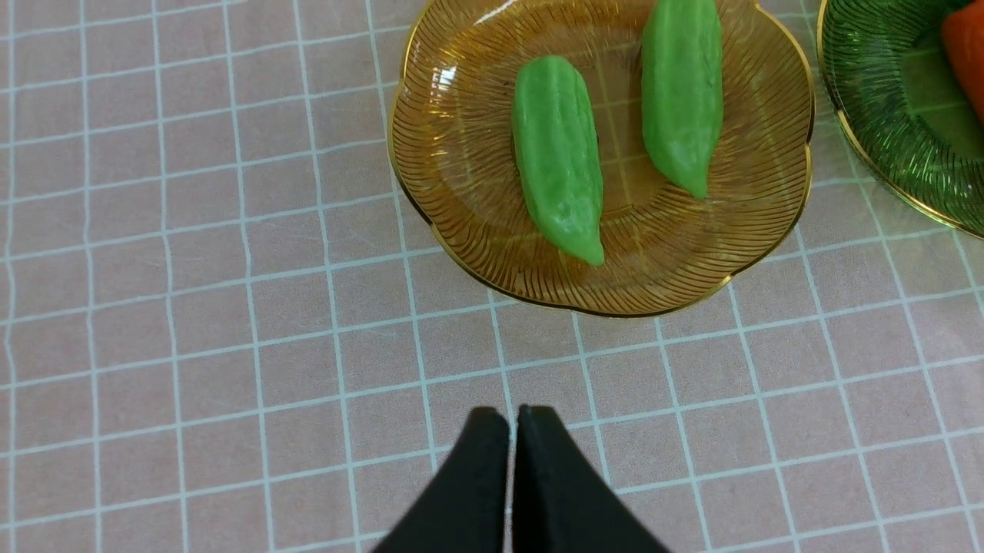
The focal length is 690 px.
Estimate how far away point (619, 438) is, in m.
0.40
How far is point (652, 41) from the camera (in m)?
0.41
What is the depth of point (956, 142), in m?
0.44
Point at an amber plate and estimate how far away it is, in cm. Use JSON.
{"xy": [681, 243], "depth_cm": 42.2}
